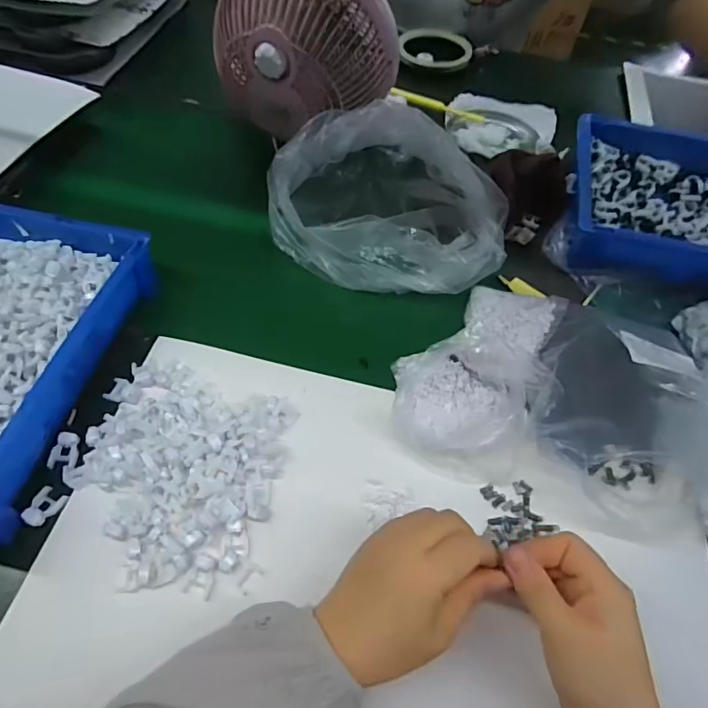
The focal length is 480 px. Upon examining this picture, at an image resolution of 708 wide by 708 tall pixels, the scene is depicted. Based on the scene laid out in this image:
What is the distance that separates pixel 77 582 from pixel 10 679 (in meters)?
0.07

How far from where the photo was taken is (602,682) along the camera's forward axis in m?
0.27

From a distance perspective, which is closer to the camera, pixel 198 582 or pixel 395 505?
pixel 198 582

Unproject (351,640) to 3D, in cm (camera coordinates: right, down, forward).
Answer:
(-0.2, 16.3, 27.2)

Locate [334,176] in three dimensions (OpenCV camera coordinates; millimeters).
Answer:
(-25, -218, 581)

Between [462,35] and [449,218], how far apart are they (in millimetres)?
482

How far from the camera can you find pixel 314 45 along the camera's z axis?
490 mm

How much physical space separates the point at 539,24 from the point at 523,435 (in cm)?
222.9

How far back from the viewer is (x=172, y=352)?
0.45 metres

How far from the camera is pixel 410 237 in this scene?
480mm

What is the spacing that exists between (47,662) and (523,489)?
1.251 ft

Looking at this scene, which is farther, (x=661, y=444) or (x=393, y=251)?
(x=393, y=251)

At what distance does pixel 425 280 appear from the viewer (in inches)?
19.90

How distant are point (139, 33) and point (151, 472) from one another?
0.74m

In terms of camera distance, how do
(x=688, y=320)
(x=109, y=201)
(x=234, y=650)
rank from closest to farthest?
1. (x=234, y=650)
2. (x=688, y=320)
3. (x=109, y=201)

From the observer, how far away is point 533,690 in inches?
13.05

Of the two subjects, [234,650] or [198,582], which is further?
[198,582]

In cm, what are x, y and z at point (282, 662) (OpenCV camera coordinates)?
(-4.1, 17.4, 26.9)

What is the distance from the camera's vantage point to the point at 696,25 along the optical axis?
727mm

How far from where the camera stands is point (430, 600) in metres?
0.28

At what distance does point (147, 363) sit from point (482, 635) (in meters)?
0.36

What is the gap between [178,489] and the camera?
36.8cm

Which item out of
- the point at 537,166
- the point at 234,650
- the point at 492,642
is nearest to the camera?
the point at 234,650
